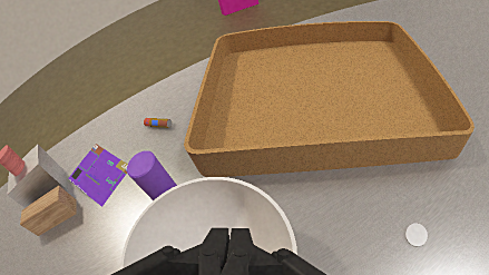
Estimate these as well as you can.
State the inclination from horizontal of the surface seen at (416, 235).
roughly 0°

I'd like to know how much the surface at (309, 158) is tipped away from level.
roughly 90°

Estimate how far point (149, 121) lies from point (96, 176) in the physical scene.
roughly 4.8 inches

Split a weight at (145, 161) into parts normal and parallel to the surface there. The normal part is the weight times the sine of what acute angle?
roughly 89°

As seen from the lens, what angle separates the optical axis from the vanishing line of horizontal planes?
roughly 46°

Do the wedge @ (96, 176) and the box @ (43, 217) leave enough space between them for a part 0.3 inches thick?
yes

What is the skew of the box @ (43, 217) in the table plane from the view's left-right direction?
roughly 25°

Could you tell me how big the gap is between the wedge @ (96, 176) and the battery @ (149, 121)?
roughly 2.8 inches

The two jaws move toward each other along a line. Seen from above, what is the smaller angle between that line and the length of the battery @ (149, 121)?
roughly 17°

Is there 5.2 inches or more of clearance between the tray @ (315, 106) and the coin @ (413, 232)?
no

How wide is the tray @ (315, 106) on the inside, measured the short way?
roughly 11.2 inches

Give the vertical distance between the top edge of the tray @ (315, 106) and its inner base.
roughly 1.7 inches

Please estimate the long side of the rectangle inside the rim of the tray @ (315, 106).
roughly 13.5 inches

